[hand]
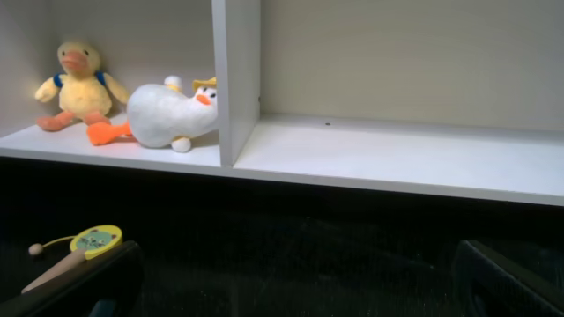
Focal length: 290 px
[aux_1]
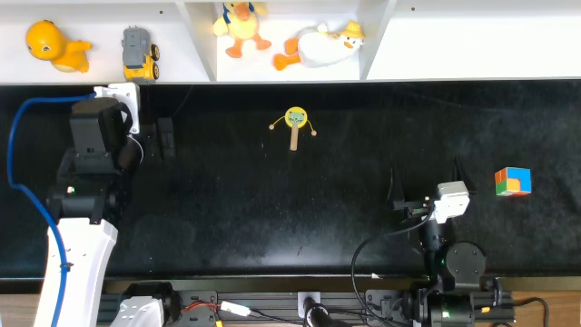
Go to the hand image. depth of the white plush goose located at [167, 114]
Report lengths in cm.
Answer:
32.8
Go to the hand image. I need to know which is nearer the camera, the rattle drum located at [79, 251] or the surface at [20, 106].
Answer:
rattle drum located at [79, 251]
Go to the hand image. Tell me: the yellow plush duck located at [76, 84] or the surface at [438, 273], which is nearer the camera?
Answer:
surface at [438, 273]
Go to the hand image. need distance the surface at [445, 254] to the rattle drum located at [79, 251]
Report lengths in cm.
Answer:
40.4
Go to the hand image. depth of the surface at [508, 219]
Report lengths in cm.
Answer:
39.0
